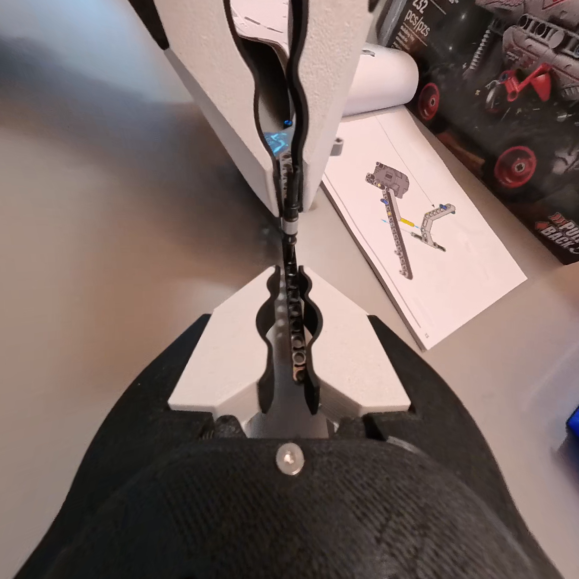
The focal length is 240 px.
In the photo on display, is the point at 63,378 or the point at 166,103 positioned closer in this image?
the point at 63,378

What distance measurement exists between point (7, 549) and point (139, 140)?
0.221 m

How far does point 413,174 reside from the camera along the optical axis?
0.707ft

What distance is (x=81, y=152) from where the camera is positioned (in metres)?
0.157

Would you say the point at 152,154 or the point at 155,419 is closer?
the point at 155,419

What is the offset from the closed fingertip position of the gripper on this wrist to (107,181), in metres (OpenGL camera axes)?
(-0.116, 0.055, -0.002)

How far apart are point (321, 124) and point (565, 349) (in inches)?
10.15

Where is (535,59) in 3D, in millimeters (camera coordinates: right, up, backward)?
(171, 160, -169)

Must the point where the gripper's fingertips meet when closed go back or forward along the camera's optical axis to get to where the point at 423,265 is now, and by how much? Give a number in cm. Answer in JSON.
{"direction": "forward", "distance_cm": 3.5}

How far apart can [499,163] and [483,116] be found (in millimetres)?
42

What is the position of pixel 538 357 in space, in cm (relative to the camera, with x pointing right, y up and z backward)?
(19.0, -5.2, -18.6)

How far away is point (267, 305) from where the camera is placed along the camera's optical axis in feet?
0.342

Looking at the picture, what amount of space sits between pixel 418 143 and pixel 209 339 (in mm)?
258

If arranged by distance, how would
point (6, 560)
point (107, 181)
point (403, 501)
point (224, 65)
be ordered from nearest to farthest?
point (403, 501) → point (224, 65) → point (6, 560) → point (107, 181)

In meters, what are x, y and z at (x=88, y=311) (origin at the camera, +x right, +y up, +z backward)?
(-0.108, -0.012, -0.131)

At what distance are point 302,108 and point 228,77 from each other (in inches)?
1.00

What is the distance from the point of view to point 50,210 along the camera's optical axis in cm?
14.2

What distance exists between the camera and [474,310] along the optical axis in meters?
0.185

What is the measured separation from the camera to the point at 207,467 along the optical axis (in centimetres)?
4.8

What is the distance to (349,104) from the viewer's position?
20.2 centimetres

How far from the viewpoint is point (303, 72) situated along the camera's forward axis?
78 mm

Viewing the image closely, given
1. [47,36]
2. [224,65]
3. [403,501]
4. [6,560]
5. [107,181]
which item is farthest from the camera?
[47,36]

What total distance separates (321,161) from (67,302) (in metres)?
0.148

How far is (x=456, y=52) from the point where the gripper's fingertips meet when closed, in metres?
0.226

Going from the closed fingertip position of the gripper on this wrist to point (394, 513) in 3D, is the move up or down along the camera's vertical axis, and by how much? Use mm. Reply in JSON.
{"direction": "down", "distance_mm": 54}

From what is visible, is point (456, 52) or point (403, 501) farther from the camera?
point (456, 52)

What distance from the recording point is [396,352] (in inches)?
3.10
